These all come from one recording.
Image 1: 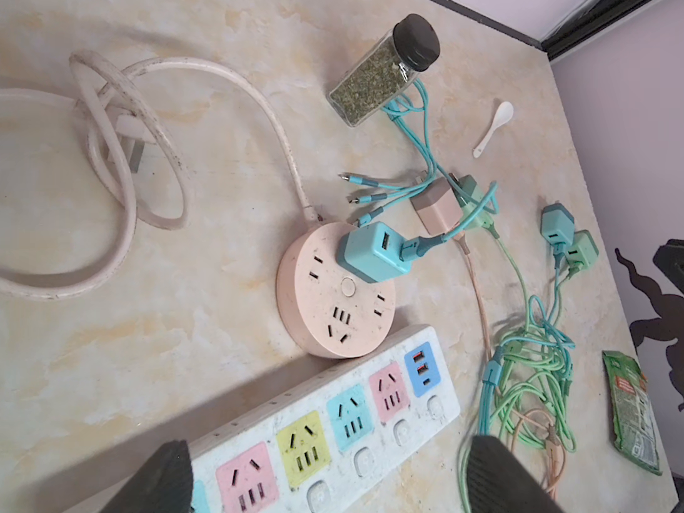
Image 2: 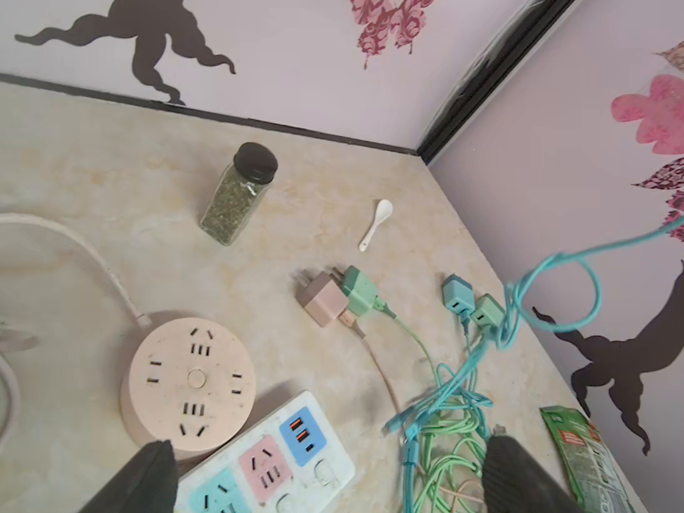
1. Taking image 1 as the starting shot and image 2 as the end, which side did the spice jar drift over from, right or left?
Right
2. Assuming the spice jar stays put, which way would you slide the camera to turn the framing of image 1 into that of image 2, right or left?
Right
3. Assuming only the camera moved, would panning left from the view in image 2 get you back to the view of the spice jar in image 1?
Yes
